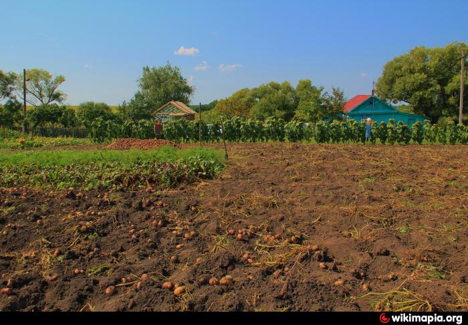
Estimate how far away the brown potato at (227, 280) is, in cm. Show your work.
Opposite edges: (219, 280), (233, 280)
Real size ≈ 13.0 cm
Size in pixels = 233 - 219 = 14 px
Focal length ≈ 360 px
Distance from the camera = focal length × real size / size in pixels = 360 × 13.0 / 14 = 334.3 cm
